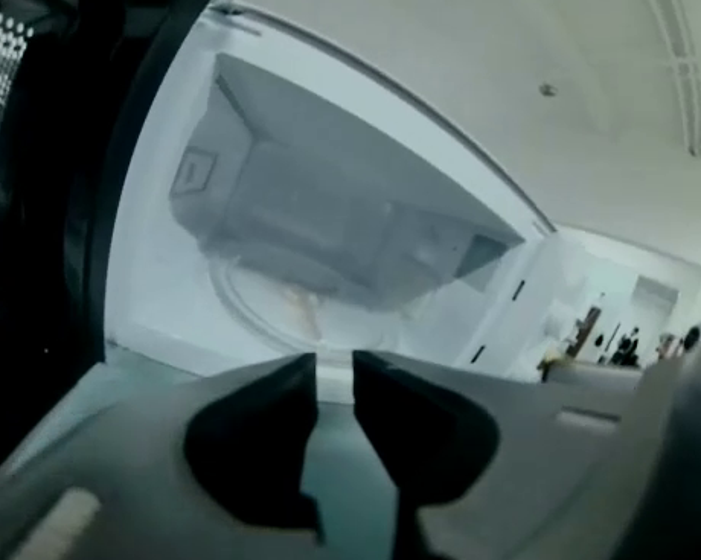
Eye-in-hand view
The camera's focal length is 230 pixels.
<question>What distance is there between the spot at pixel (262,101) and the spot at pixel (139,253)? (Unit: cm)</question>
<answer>14.3 cm</answer>
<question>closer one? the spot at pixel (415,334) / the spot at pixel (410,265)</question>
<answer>The spot at pixel (415,334)</answer>
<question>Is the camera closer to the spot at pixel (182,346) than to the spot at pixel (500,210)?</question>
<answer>Yep</answer>
